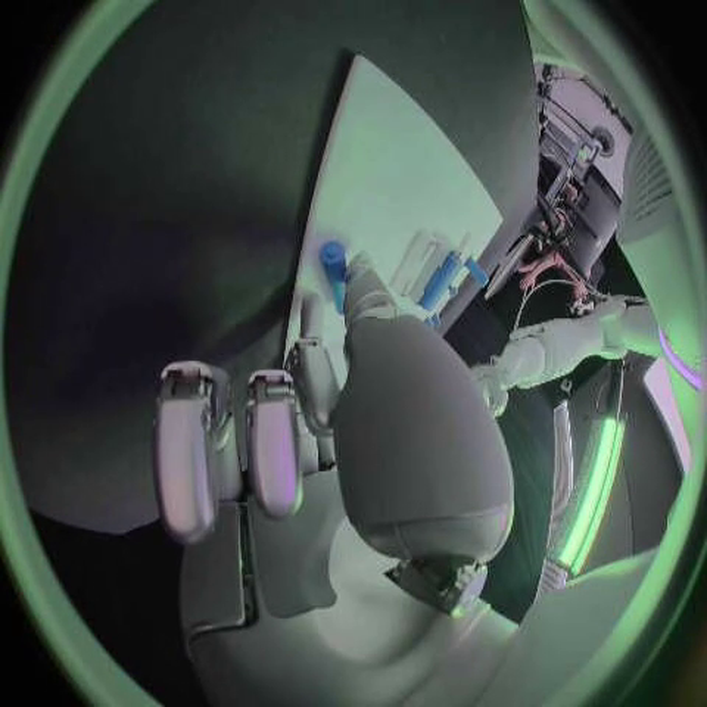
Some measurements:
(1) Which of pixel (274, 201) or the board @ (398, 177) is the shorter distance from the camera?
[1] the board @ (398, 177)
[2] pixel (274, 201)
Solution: [2]
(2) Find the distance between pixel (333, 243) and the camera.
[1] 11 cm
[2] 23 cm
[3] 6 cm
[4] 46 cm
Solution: [1]
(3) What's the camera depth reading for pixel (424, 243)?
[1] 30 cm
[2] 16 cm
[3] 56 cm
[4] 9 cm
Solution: [2]
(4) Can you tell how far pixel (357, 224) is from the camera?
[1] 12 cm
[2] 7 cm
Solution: [1]
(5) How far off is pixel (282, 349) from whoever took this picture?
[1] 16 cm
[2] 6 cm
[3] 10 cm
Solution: [1]
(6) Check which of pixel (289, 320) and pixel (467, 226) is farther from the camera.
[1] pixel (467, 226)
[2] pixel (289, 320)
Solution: [1]
